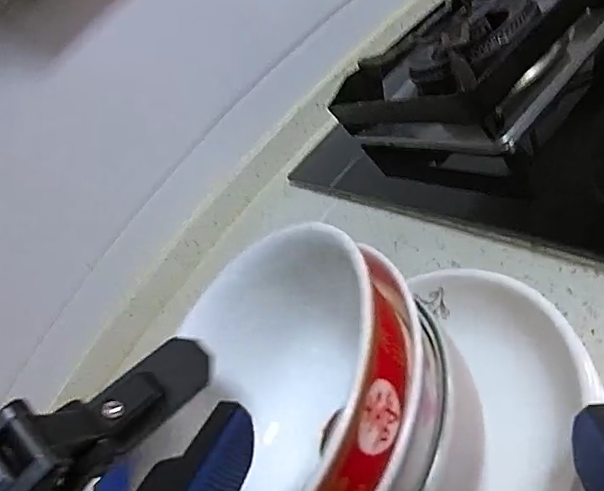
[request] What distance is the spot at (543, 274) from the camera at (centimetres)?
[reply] Estimated at 21.8 centimetres.
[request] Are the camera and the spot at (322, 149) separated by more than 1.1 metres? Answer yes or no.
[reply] no
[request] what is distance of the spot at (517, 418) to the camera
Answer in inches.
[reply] Estimated at 5.8 inches.
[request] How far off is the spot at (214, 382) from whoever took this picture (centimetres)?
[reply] Depth: 17.3 centimetres.
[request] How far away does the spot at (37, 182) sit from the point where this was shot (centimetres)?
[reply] Its depth is about 53.3 centimetres.
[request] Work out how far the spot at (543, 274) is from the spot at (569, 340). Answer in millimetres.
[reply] roughly 85 millimetres
